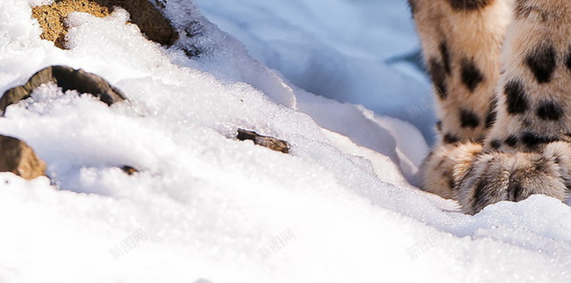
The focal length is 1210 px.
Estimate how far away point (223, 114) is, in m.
1.257
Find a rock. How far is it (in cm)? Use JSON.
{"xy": [264, 140], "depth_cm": 123.5}
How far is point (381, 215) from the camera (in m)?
1.169
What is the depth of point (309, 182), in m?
1.181
